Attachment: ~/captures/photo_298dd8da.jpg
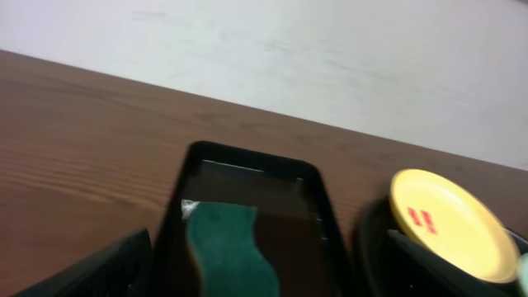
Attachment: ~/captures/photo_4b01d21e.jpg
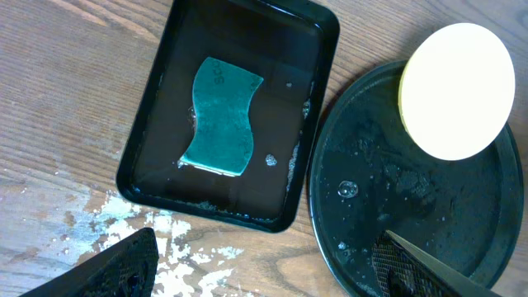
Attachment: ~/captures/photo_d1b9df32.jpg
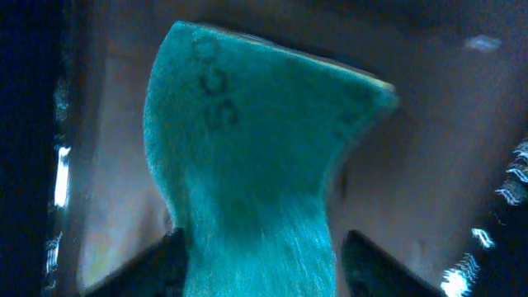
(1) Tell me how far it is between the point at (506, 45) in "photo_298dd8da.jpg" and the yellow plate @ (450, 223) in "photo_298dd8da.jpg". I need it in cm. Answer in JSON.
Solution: {"result_cm": 45.4}
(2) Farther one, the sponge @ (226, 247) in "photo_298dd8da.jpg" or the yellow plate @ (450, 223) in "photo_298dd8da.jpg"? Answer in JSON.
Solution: {"result": "yellow plate"}
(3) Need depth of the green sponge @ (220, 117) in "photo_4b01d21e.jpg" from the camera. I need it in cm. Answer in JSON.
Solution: {"result_cm": 29.6}
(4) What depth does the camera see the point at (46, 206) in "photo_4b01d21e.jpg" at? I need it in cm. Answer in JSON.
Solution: {"result_cm": 26.7}
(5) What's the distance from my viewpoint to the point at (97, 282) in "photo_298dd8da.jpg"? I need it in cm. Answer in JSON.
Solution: {"result_cm": 6.6}
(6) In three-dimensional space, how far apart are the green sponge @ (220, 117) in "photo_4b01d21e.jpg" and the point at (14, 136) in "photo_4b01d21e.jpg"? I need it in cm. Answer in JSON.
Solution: {"result_cm": 20.4}
